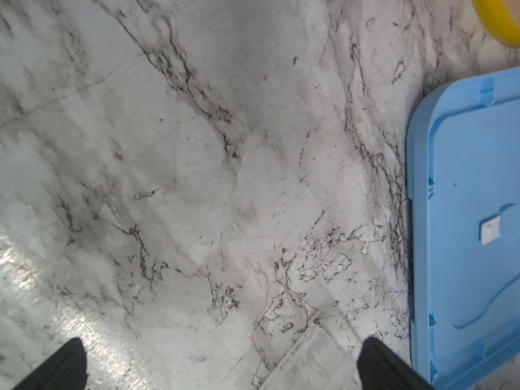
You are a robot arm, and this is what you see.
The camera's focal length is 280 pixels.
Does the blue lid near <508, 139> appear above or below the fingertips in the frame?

In the frame, the blue lid near <508, 139> is above the fingertips.

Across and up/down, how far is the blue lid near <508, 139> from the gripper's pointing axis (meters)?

Move the gripper 0.247 m right and 0.022 m up.

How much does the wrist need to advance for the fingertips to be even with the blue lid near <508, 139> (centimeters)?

The blue lid near <508, 139>: 16.9 cm.

